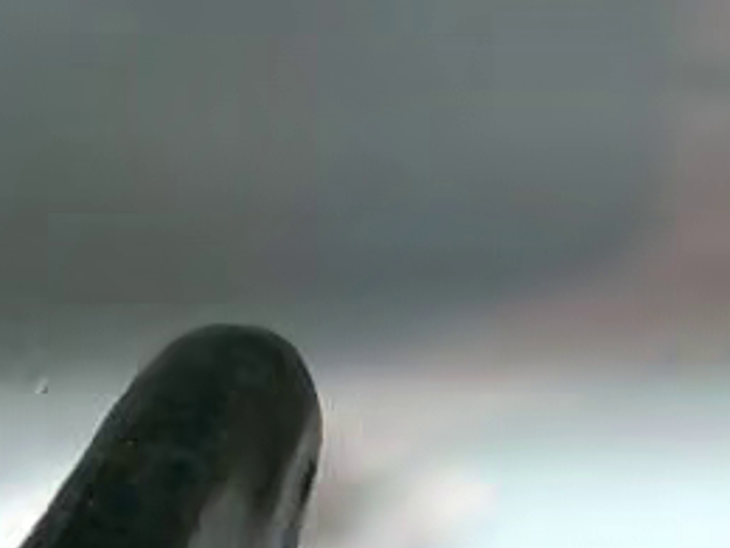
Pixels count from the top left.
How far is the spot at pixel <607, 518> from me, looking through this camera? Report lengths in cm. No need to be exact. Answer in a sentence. The spot at pixel <607, 518> has a depth from the camera of 28 centimeters.
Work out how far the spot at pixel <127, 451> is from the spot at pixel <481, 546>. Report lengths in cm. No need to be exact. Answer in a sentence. As the crow flies, the spot at pixel <127, 451> to the spot at pixel <481, 546> is 21 centimeters.
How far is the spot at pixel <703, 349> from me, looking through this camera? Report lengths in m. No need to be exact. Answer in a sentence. Looking through the camera, the spot at pixel <703, 349> is about 0.33 meters away.
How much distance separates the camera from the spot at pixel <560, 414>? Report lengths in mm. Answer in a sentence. The camera sees the spot at pixel <560, 414> at a depth of 316 millimeters.
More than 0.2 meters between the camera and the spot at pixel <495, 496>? yes
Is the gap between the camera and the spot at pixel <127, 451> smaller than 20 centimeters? yes
